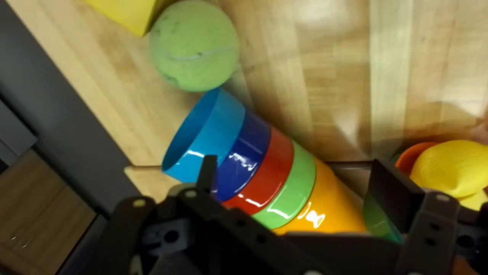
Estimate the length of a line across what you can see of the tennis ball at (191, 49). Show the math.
Physical size ≈ 5.9 cm
Opposite edges: (164, 77), (226, 14)
Apparent size = sqrt((226 - 164)^2 + (77 - 14)^2) = 88 px
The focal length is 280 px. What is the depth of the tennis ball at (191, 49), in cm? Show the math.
Distance = focal length * physical size / apparent size = 280 * 5.9 / 88 = 18.8 cm
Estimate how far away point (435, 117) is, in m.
0.241
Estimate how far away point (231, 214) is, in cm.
9.3
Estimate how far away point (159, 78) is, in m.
0.281
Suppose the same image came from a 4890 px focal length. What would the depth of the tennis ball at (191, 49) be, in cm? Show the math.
Distance = focal length * physical size / apparent size = 4890 * 5.9 / 88 = 327.9 cm
